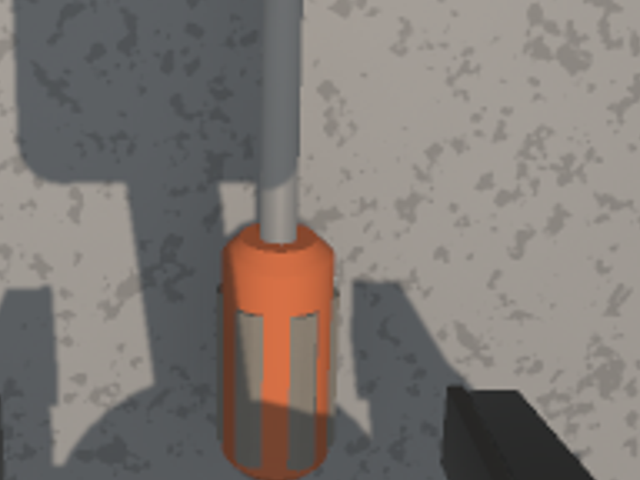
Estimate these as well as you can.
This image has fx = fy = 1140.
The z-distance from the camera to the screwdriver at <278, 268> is 18.5 centimeters.
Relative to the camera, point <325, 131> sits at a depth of 19.6 centimeters.
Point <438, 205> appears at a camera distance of 20.5 centimeters.
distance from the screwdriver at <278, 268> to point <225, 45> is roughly 3.8 centimeters
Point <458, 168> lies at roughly 20.3 centimeters from the camera.
